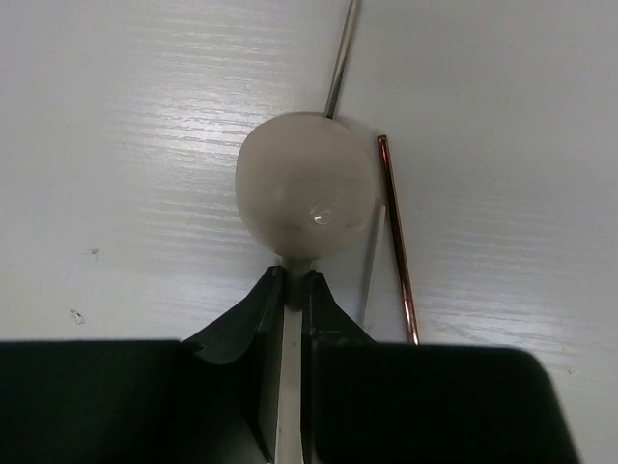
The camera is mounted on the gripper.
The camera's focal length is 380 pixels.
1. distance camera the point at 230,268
roughly 152 millimetres
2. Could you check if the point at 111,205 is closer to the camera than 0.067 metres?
no
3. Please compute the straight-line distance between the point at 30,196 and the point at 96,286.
roughly 43 millimetres
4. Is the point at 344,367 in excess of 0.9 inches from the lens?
yes
